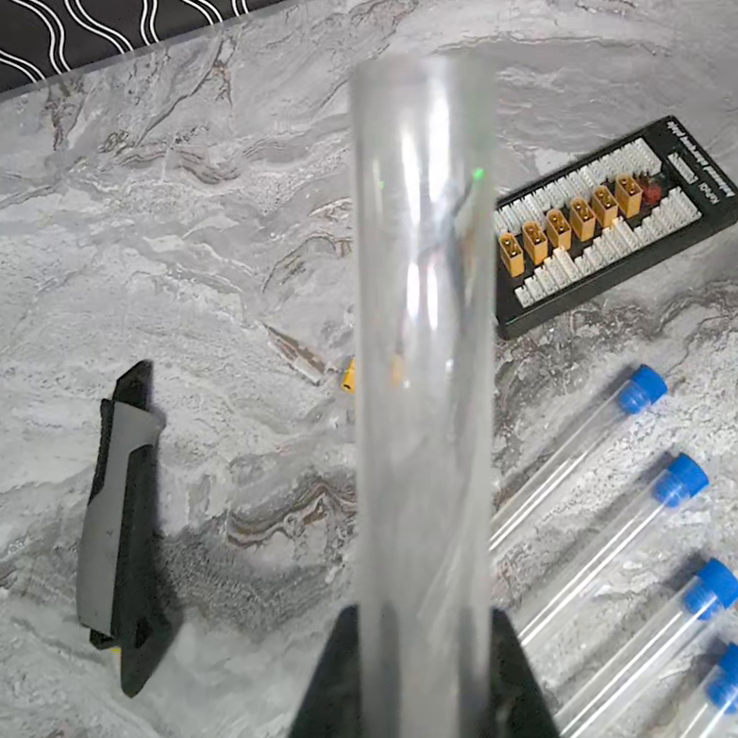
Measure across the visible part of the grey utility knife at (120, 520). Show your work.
Physical size ≈ 13.4 cm
Edge pixels: (111, 399), (133, 694)
Apparent size = √((133 − 111)² + (694 − 399)²) = 296 px
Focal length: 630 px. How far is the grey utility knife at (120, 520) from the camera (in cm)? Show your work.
Distance from the camera = focal length × physical size ÷ apparent size = 630 × 13.4 ÷ 296 = 28.5 cm
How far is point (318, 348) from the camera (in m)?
0.348
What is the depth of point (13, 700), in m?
0.288
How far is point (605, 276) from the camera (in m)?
0.323
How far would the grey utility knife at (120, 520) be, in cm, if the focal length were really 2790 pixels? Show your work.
Distance from the camera = focal length × physical size ÷ apparent size = 2790 × 13.4 ÷ 296 = 126.3 cm
